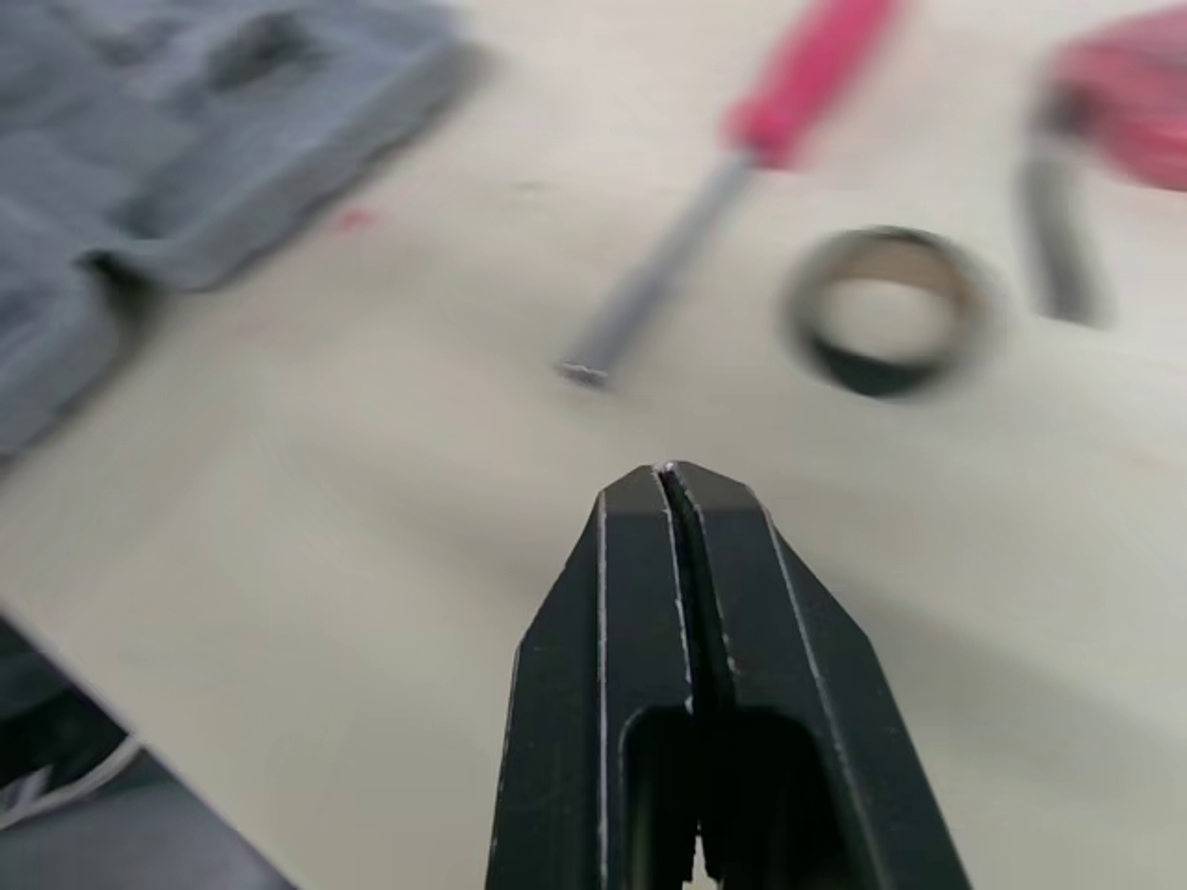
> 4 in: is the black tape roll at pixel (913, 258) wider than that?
No
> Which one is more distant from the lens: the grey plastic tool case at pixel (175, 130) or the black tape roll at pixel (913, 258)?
The grey plastic tool case
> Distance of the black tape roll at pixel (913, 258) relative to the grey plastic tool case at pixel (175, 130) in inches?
8.8 in
